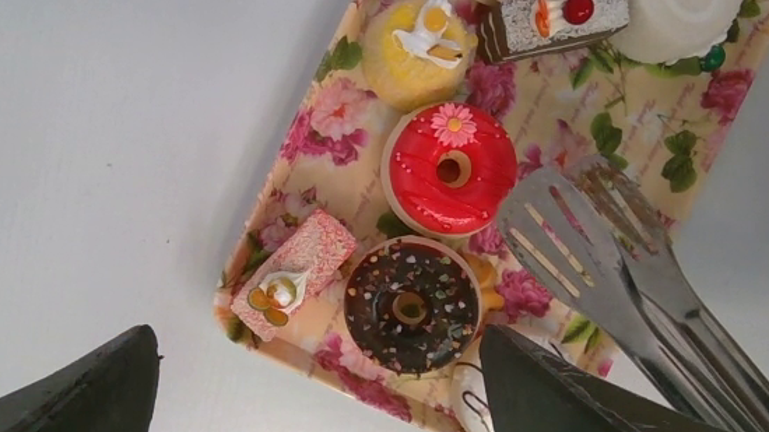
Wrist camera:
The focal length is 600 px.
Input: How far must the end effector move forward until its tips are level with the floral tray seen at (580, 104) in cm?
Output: 19.5 centimeters
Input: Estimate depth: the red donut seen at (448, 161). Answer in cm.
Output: 30.9 centimeters
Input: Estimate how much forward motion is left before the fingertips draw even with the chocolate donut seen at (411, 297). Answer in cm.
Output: 9.3 centimeters
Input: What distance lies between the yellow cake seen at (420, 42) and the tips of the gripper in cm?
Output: 18.8 centimeters
